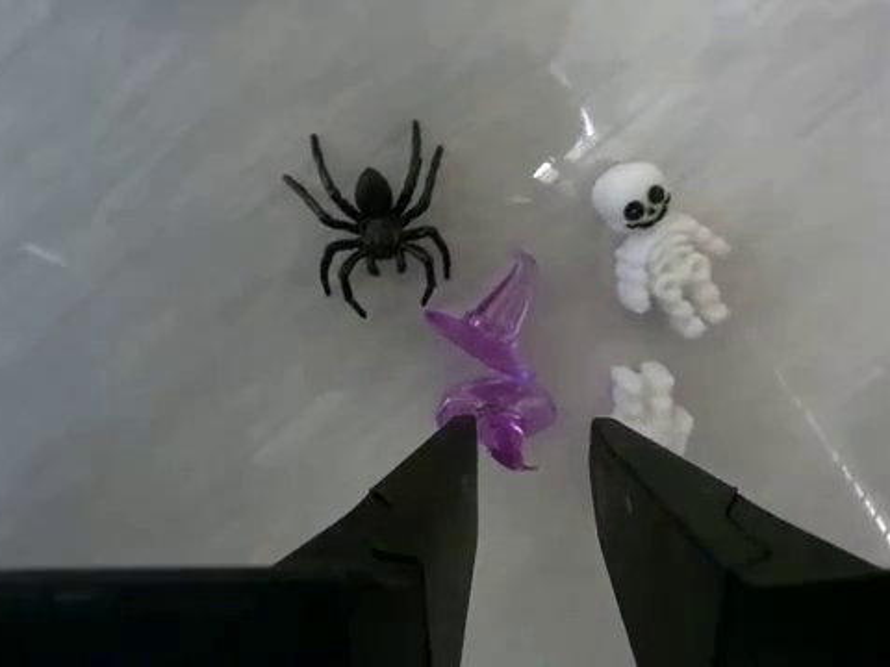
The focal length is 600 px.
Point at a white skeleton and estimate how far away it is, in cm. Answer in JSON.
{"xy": [666, 249], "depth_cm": 10.8}
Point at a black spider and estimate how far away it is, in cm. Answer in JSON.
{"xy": [369, 212], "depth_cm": 10.4}
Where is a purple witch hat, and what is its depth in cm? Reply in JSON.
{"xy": [499, 364], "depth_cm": 11.4}
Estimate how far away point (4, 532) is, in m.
0.120
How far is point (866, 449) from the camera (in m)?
0.141
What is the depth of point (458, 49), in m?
0.100
